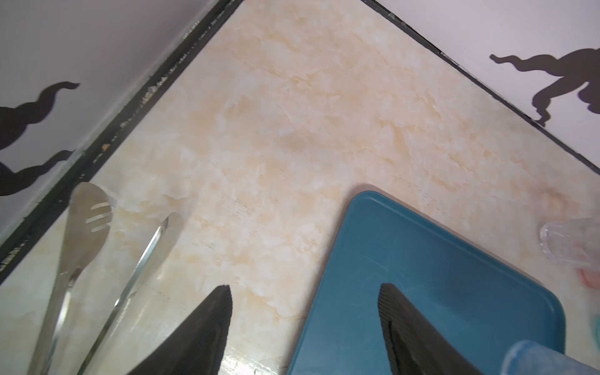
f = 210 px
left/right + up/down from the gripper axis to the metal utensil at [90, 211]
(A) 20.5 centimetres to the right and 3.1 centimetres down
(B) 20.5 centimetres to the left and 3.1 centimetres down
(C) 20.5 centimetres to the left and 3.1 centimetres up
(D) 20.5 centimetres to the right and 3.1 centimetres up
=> B
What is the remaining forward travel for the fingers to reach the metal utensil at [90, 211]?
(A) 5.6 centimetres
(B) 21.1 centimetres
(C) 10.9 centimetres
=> C
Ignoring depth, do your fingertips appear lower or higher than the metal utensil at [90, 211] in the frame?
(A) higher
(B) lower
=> B
